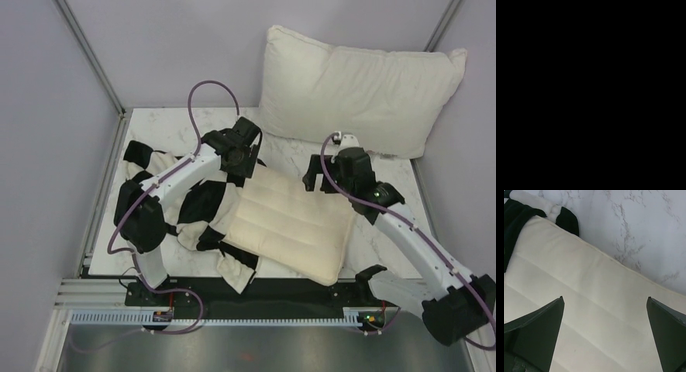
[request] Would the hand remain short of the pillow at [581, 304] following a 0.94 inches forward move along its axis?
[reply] Yes
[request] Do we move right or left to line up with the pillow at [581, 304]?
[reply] I'd say left.
